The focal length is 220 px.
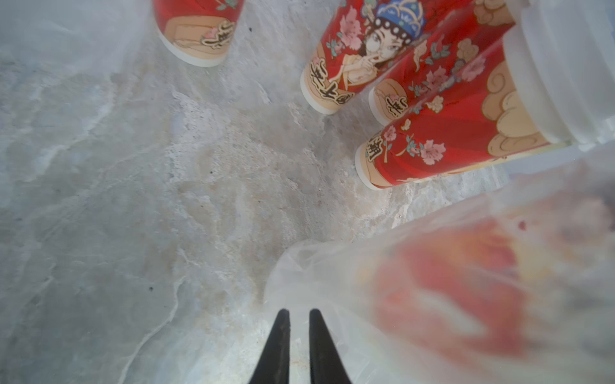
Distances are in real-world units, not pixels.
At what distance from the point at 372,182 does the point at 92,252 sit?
0.25 meters

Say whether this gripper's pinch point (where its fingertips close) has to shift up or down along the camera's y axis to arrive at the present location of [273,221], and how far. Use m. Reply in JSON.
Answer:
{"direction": "up", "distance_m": 0.028}

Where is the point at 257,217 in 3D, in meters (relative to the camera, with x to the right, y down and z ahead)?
(-0.041, 0.018, 0.190)

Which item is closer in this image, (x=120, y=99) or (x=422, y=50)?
(x=120, y=99)

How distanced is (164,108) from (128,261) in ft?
0.36

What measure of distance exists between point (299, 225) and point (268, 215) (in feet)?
0.11

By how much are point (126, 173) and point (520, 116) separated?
26.5 cm

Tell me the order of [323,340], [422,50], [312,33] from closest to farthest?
[323,340]
[422,50]
[312,33]

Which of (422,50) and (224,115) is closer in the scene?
(224,115)

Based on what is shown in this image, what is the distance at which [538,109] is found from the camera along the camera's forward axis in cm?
12.8

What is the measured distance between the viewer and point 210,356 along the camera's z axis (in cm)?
15.2

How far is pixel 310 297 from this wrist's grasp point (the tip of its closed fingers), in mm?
94

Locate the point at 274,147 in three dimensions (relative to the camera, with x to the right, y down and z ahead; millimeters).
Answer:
(-28, -45, 216)

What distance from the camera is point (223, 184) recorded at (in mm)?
183

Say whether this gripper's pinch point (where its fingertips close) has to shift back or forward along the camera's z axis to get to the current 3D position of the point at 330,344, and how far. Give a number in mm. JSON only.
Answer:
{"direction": "back", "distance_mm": 23}

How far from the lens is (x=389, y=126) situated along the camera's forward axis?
0.23 m

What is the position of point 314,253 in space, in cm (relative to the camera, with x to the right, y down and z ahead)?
(1.1, 5.1, 20.3)

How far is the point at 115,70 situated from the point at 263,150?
0.12 meters

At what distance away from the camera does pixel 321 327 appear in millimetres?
80

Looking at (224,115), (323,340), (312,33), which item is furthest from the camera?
(312,33)

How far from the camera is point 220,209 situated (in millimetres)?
178

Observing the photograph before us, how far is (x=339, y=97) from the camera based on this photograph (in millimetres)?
232

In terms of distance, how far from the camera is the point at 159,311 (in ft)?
0.47

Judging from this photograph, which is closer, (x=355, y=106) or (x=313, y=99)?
(x=313, y=99)

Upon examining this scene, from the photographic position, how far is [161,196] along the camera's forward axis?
0.16 meters

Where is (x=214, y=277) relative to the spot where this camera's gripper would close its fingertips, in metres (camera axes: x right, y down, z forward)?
(-0.068, 0.008, 0.069)

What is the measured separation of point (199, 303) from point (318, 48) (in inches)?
9.25
